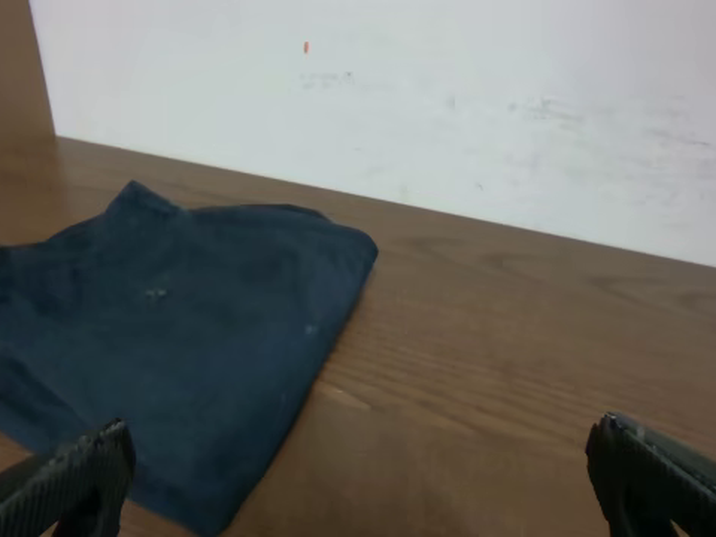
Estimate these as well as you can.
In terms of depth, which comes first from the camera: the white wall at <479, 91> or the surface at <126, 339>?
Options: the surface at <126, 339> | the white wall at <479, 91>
the surface at <126, 339>
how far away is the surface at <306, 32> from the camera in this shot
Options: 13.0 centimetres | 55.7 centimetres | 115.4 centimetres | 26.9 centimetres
55.7 centimetres
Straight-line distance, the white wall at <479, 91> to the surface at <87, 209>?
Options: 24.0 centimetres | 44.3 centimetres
44.3 centimetres
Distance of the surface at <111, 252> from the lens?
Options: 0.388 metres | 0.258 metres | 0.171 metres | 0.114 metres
0.388 metres
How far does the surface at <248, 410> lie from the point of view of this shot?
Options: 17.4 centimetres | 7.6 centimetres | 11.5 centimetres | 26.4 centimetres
26.4 centimetres
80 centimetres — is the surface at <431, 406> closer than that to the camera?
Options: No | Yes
Yes
